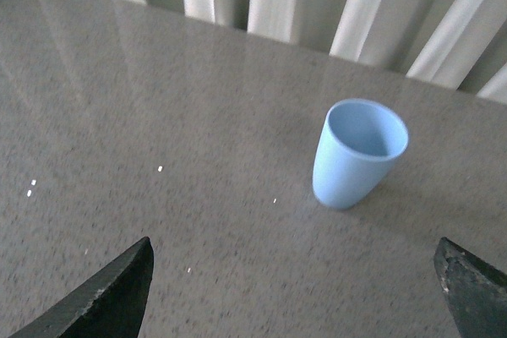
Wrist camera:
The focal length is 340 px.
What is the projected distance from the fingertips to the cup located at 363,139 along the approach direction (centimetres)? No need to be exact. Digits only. 26
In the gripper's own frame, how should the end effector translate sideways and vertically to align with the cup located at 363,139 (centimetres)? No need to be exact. 10 right, 7 down
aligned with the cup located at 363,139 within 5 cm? No
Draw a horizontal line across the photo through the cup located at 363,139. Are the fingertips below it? Yes
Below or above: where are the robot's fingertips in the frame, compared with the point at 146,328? Above
